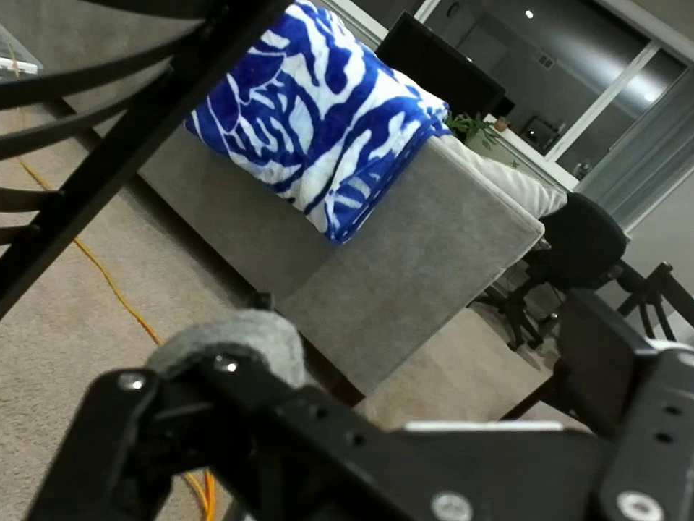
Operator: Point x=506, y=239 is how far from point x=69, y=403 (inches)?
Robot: ~38.5 in
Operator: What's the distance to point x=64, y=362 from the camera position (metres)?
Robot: ~1.100 m
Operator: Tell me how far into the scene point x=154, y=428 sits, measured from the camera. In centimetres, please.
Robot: ~10.1 cm
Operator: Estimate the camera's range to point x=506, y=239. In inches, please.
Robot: ~47.0 in
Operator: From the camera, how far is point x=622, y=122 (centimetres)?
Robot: ~394.4 cm
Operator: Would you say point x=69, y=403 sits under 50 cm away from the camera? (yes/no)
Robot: No
